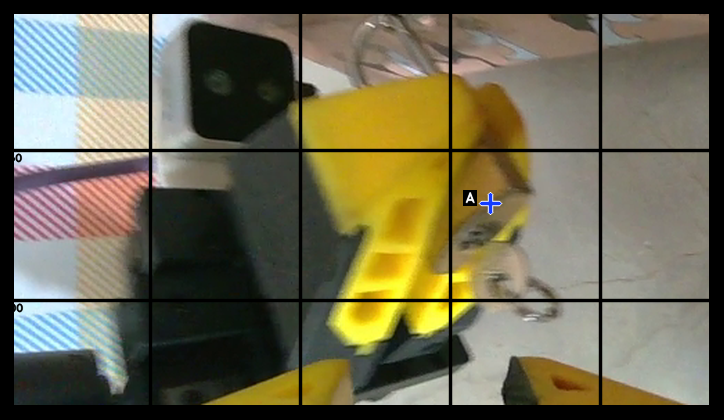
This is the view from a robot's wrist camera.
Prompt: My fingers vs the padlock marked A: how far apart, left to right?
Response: 13mm to the right

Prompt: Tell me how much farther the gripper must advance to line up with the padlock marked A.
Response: 31mm

